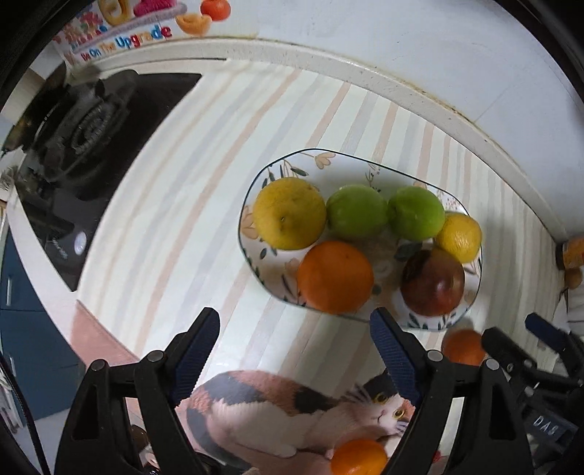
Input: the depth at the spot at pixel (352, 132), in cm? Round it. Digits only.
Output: 25
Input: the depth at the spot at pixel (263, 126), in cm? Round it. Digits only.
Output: 25
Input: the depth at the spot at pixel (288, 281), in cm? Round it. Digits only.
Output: 20
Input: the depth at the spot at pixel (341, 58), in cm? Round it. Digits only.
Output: 24
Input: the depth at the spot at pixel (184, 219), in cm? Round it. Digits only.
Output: 23
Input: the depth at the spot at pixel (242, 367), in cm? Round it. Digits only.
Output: 20
